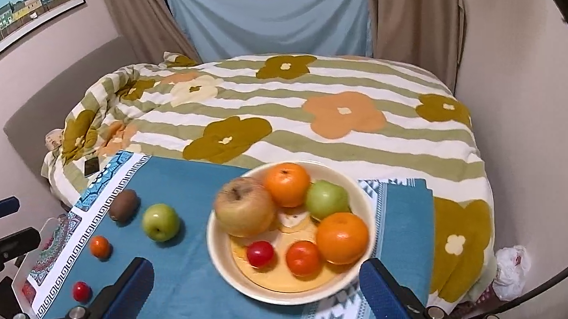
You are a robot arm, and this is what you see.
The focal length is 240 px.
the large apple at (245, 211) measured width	6.8 centimeters.
